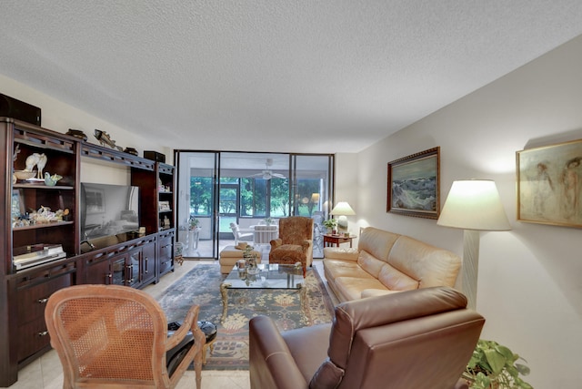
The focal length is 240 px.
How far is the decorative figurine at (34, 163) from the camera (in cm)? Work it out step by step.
Edges: (37, 153), (37, 178)
Physical size: about 23.6 cm
Size in the image = 178 - 153 = 25 px
Depth = focal length * physical size / size in the image = 240 * 23.6 / 25 = 226.6 cm
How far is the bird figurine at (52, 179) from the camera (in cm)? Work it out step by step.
Edges: (44, 178), (62, 178)
Physical size: about 17.2 cm
Size in the image = 62 - 44 = 18 px
Depth = focal length * physical size / size in the image = 240 * 17.2 / 18 = 229.3 cm
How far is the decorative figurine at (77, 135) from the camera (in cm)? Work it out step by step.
Edges: (66, 131), (87, 139)
Physical size: about 24.3 cm
Size in the image = sqrt((87 - 66)^2 + (139 - 131)^2) = 22 px
Depth = focal length * physical size / size in the image = 240 * 24.3 / 22 = 265.1 cm
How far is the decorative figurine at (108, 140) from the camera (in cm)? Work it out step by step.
Edges: (94, 129), (123, 151)
Physical size: about 45.7 cm
Size in the image = sqrt((123 - 94)^2 + (151 - 129)^2) = 36 px
Depth = focal length * physical size / size in the image = 240 * 45.7 / 36 = 304.7 cm
